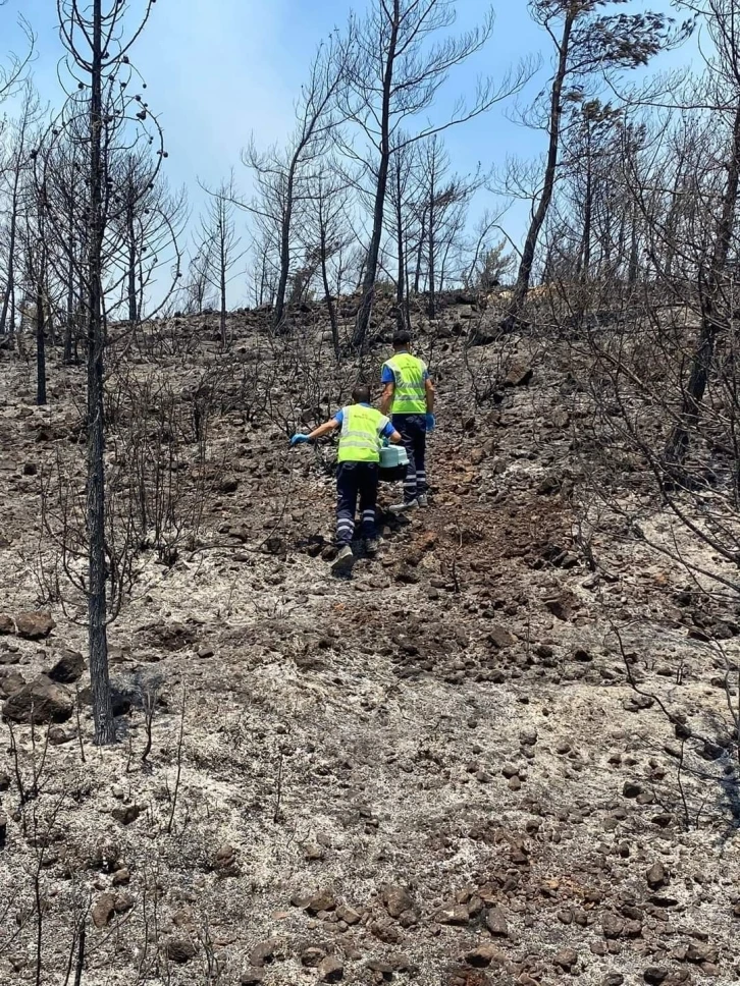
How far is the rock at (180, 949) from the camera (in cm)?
338.1
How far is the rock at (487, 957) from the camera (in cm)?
340.4
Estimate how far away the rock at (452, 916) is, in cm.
365.4
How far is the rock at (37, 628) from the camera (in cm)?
566.0
